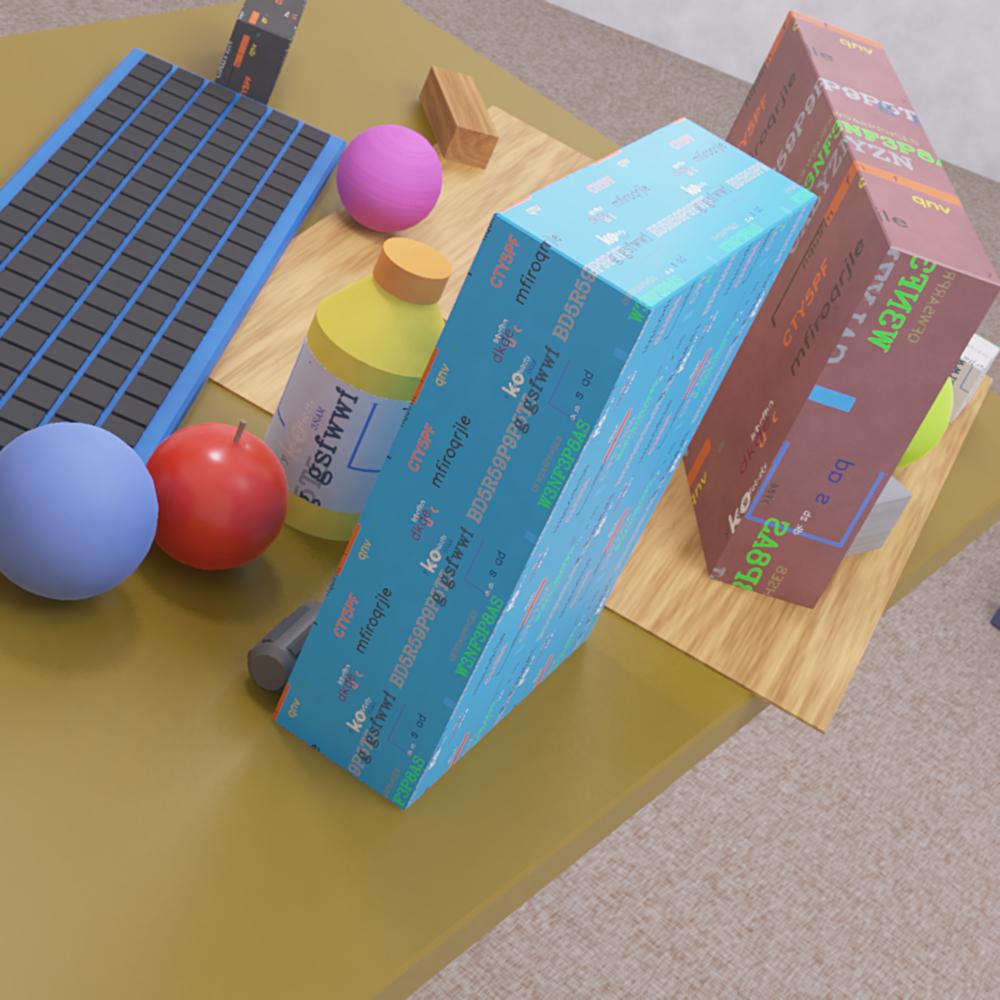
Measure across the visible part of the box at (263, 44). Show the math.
Actual size ≈ 3.2 cm
Opposite edges: (232, 33), (287, 53)
Size in the image = √((287 − 232)² + (53 − 33)²) = 59 px
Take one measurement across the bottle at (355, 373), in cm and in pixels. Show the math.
Actual size ≈ 13.2 cm
Opposite edges: (289, 524), (414, 240)
Size in the image = √((414 − 289)² + (524 − 240)²) = 310 px
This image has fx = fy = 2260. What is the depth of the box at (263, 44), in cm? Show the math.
Distance from the camera = focal length × actual size / size in the image = 2260 × 3.2 / 59 = 122.6 cm
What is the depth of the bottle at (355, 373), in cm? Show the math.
Distance from the camera = focal length × actual size / size in the image = 2260 × 13.2 / 310 = 96.2 cm
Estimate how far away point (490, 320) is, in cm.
75.0
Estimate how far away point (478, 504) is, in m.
0.777
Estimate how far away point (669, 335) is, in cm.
76.9
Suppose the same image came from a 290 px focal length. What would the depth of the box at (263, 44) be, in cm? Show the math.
Distance from the camera = focal length × actual size / size in the image = 290 × 3.2 / 59 = 15.7 cm
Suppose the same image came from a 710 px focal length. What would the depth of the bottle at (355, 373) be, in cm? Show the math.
Distance from the camera = focal length × actual size / size in the image = 710 × 13.2 / 310 = 30.2 cm
